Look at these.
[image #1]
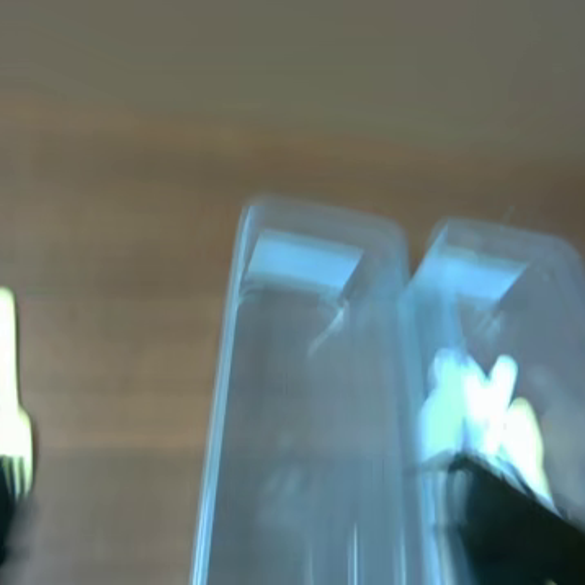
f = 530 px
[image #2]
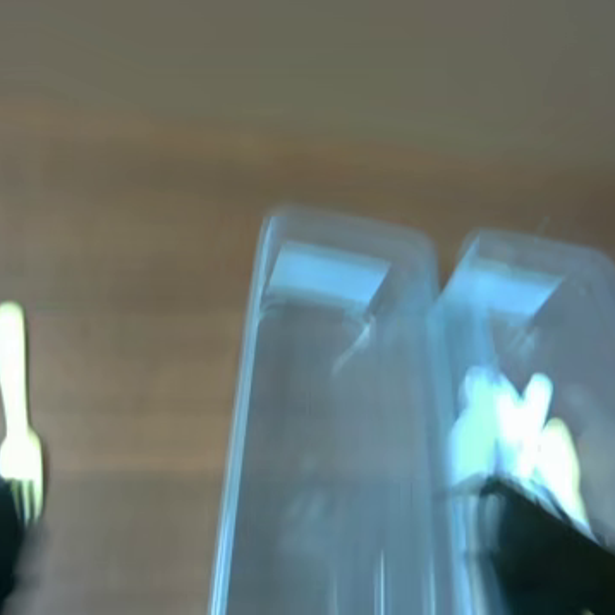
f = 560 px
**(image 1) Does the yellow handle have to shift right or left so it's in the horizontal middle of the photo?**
right

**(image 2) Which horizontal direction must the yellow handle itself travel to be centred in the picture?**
right

